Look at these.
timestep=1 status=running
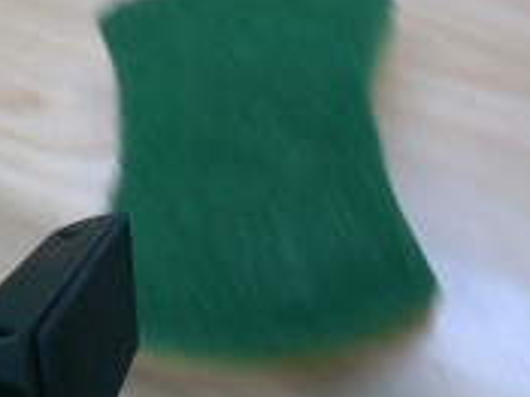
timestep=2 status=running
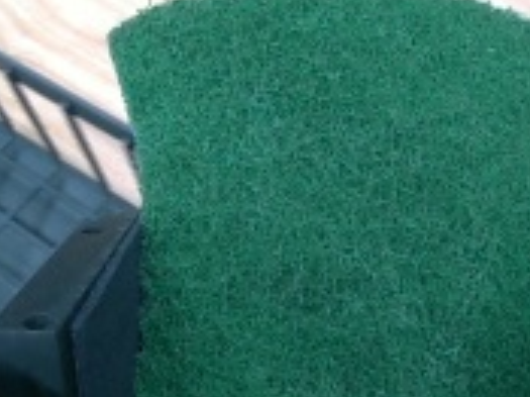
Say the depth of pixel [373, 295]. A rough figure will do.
3 inches
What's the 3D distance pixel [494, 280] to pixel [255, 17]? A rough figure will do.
2 inches
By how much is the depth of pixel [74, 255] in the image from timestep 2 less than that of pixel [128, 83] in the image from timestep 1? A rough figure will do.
3 inches
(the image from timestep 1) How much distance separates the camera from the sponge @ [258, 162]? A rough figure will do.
6 inches
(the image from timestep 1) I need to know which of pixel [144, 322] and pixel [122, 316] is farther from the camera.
Pixel [144, 322]
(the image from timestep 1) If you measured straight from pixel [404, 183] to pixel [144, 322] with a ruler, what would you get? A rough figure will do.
3 inches
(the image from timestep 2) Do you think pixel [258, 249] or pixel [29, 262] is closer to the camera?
Pixel [258, 249]
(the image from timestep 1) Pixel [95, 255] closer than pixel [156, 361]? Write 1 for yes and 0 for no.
1
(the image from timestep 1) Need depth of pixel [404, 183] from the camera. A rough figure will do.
7 inches
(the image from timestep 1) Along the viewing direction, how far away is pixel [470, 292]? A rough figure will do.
6 inches
